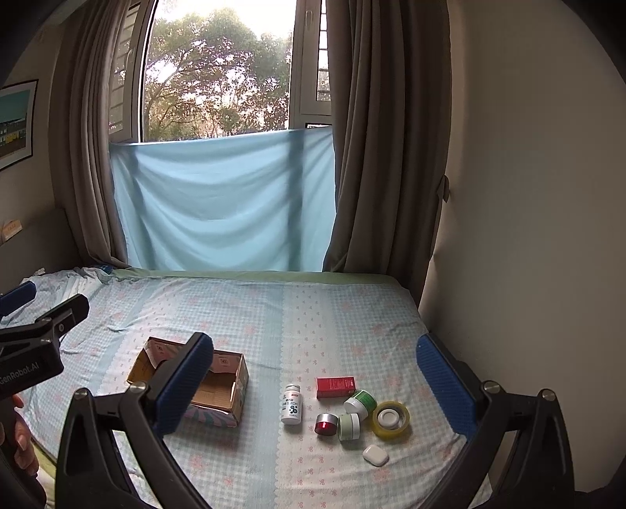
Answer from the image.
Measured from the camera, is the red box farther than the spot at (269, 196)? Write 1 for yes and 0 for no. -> 0
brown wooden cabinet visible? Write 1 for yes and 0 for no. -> 0
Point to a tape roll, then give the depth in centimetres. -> (390, 418), 48 centimeters
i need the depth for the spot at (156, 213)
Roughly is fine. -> 111 centimeters.
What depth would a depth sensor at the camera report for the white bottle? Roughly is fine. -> 52 centimeters.
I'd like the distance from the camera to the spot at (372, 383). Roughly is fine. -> 61 centimeters.
